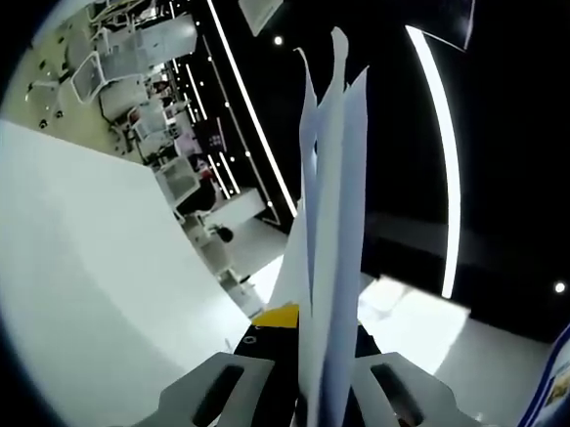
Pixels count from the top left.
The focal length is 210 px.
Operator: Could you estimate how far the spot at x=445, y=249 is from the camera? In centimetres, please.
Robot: 207.7 centimetres
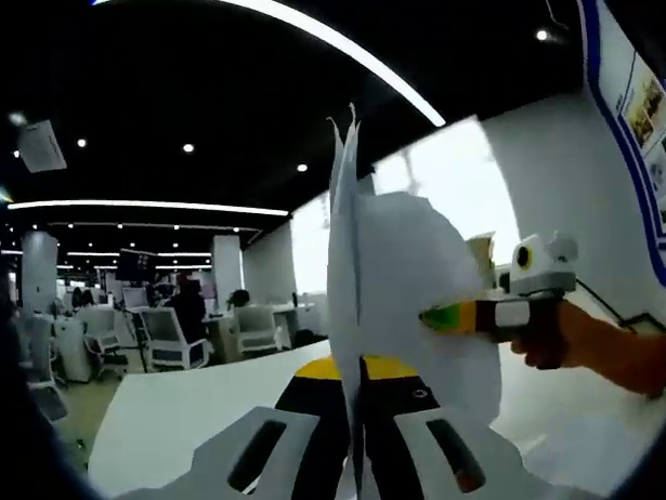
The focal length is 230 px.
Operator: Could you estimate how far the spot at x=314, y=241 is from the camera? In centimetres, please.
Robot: 435.3 centimetres
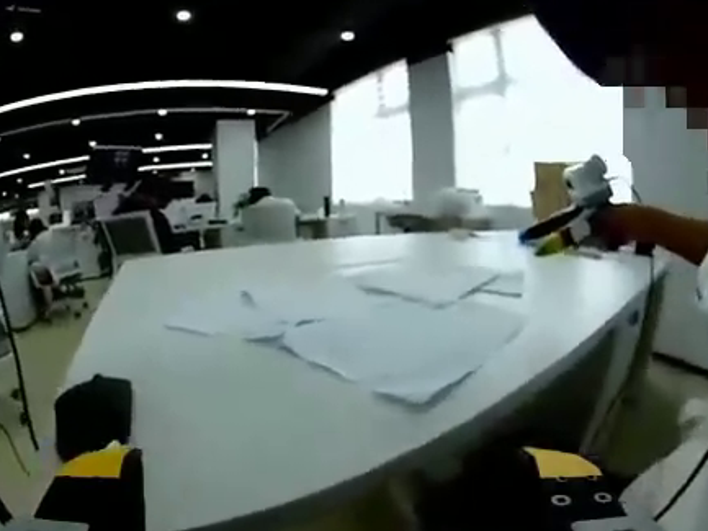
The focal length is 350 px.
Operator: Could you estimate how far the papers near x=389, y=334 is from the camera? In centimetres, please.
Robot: 39.7 centimetres
